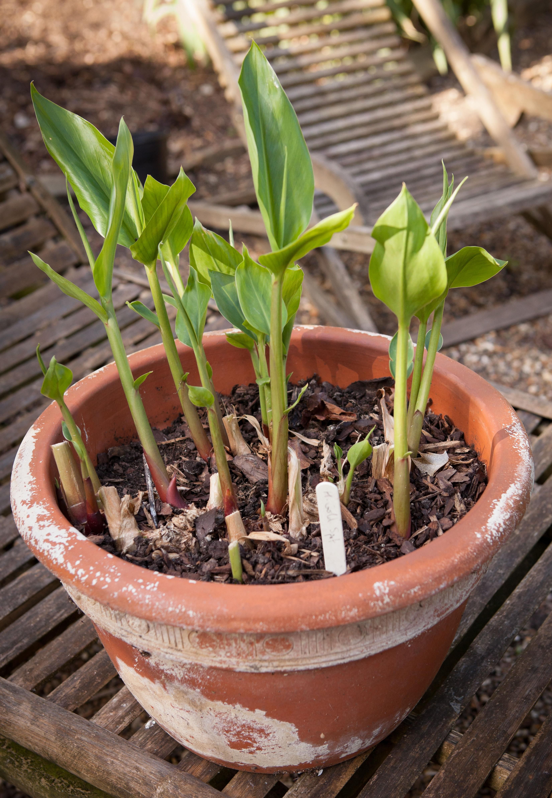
**Question:** Report the depth value at the pot rim at [275, 597]. Measure in cm. Roughly is fine. Spell it out.
**Answer:** Sixty-three centimetres

**Question:** Please give distance of the pot rim at [275, 597] from the pale dried leaf fragment at [295, 495]. Measure in cm. Roughly is fine. Spell it out.
**Answer:** Eleven centimetres

**Question:** From where this photo was taken, how far away is point [349, 680]? Measure in cm. Roughly is fine. Spell it out.
**Answer:** Sixty-nine centimetres

**Question:** Which is farther from the spot the photo was taken from, point [264, 611] or the pale dried leaf fragment at [295, 495]?
**Answer:** The pale dried leaf fragment at [295, 495]

**Question:** How far away from the viewer does point [419, 586] sit? Measure in cm. Roughly is fine. Spell it out.
**Answer:** Sixty-three centimetres

**Question:** Estimate depth: point [476, 653]. Measure in cm. Roughly is fine. Spell it out.
**Answer:** Eighty-seven centimetres

**Question:** Using depth, how far is point [349, 680] from point [264, 611]? Measure in cm. Roughly is fine. Spell it out.
**Answer:** Eleven centimetres

